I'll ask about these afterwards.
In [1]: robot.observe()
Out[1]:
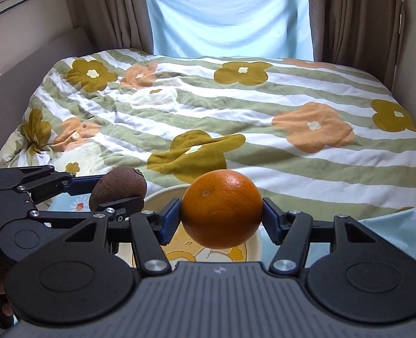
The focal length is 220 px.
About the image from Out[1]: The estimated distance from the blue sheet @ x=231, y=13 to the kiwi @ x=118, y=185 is 136.5 cm.
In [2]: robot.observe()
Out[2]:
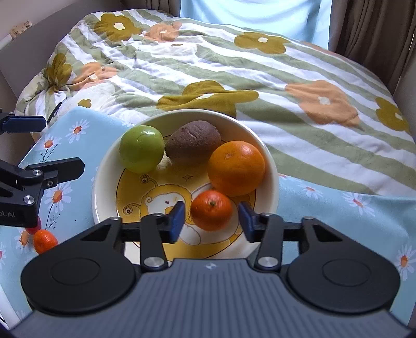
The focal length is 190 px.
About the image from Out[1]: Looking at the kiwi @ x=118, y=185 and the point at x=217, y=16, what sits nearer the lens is the kiwi @ x=118, y=185.
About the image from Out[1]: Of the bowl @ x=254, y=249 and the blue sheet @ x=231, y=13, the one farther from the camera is the blue sheet.
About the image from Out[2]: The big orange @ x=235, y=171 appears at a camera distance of 17.6 cm.
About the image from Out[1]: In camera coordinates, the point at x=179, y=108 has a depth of 85.4 cm.
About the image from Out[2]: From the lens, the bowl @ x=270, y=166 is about 18.9 cm away.
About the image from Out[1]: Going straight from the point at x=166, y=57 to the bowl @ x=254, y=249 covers 120.2 cm.
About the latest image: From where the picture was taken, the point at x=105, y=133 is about 27.5 cm away.
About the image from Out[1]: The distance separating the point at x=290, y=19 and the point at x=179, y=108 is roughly 92.2 cm.
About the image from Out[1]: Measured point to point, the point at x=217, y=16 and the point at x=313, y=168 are 115.9 cm apart.
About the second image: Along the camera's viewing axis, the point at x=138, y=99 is 59.0 cm out.
